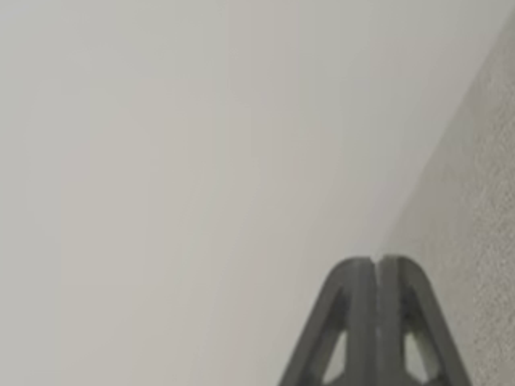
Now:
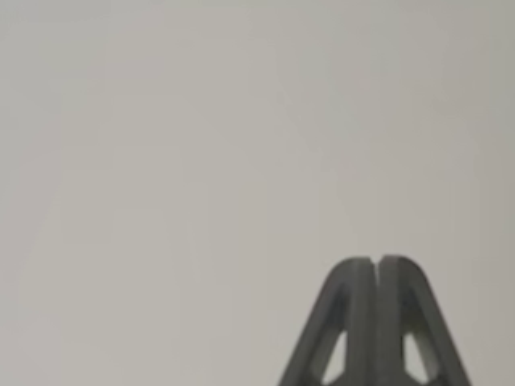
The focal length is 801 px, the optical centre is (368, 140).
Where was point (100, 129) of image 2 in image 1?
out of view
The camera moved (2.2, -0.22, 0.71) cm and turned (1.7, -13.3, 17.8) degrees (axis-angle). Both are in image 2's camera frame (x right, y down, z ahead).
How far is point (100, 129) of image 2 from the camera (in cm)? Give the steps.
In image 1: out of view, so can't triangulate
Depth ≈ 62.7 cm
